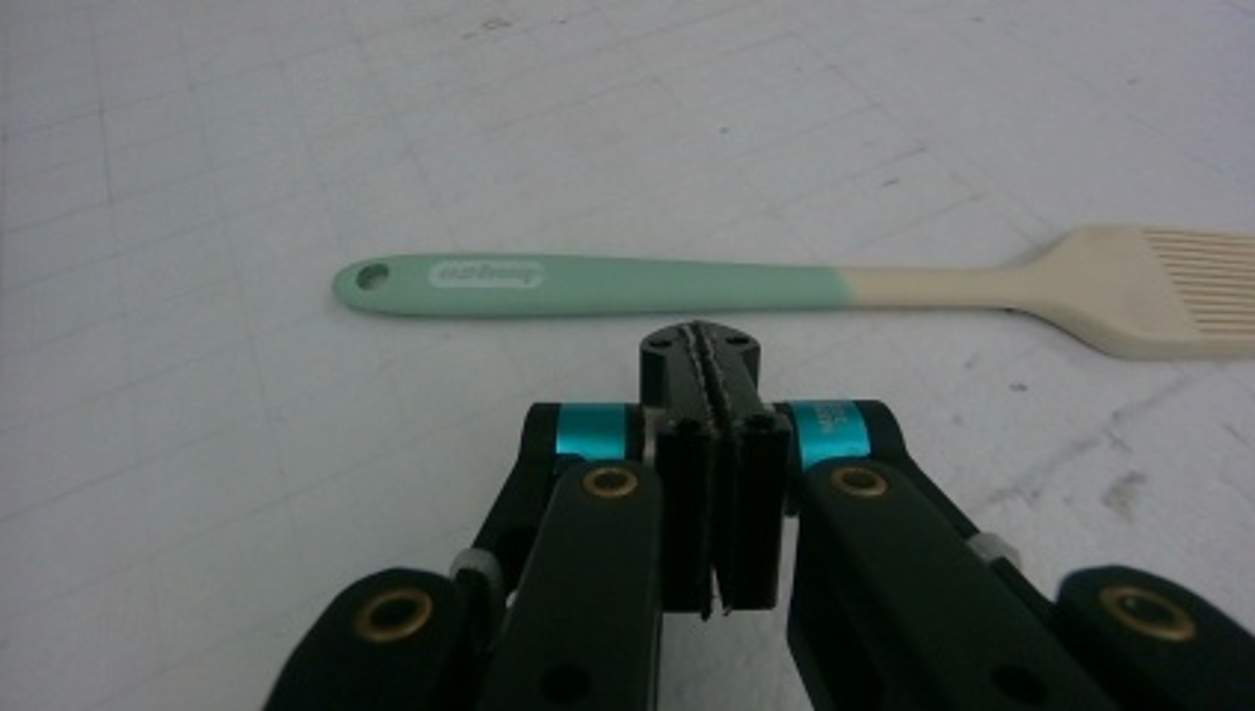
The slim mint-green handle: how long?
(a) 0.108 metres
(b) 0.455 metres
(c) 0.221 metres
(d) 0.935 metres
a

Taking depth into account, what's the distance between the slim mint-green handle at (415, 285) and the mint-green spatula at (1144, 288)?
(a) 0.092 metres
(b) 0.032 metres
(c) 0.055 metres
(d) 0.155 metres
d

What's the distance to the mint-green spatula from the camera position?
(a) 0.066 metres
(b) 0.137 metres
b

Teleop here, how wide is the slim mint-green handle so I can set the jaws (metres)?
0.011 metres.

